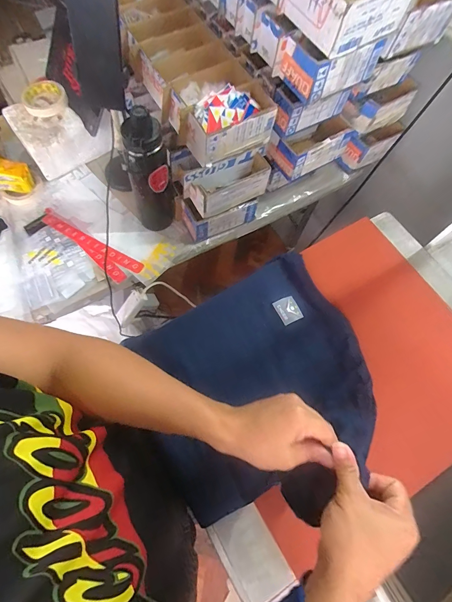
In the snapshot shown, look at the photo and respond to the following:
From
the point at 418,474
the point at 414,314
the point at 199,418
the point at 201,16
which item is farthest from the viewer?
the point at 201,16

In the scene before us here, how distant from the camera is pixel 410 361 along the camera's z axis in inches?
22.63

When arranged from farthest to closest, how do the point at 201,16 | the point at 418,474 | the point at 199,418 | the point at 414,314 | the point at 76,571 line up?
the point at 201,16
the point at 414,314
the point at 418,474
the point at 199,418
the point at 76,571

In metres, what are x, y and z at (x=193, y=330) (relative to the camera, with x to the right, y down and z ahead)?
(-0.055, 0.051, 0.549)

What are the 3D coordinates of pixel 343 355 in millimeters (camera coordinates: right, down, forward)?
(182, 85, 522)

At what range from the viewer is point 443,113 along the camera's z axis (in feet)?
2.450

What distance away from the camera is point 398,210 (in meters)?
0.927

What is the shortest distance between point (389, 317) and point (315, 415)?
1.070ft

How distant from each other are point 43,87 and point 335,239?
0.755 m

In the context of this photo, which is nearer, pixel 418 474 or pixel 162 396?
pixel 162 396

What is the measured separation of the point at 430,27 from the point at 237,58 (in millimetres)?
373

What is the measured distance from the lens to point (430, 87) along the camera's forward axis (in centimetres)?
78.6

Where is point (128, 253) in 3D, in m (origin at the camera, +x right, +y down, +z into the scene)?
(-0.221, -0.106, 0.735)

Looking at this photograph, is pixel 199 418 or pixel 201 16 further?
pixel 201 16

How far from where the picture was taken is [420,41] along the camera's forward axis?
67.5cm

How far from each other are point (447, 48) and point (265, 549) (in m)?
0.999

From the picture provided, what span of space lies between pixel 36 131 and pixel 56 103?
8.1cm

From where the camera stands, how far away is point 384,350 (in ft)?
1.940

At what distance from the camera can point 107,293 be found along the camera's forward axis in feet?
2.377

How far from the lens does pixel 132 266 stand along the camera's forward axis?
0.738m

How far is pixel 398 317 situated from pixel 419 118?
48.3 centimetres

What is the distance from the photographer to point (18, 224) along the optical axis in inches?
29.82

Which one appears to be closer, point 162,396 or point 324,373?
point 162,396
